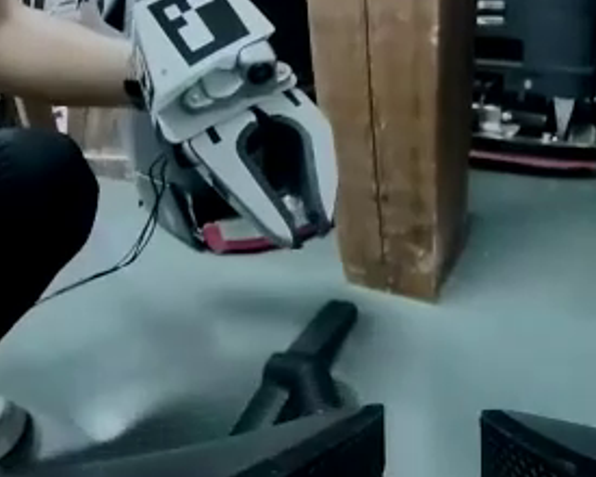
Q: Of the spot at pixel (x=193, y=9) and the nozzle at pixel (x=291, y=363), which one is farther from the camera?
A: the nozzle at pixel (x=291, y=363)
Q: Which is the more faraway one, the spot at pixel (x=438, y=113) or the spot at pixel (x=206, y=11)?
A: the spot at pixel (x=438, y=113)
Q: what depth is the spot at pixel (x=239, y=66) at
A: 8.9 in
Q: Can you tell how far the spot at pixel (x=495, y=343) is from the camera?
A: 13.8 in
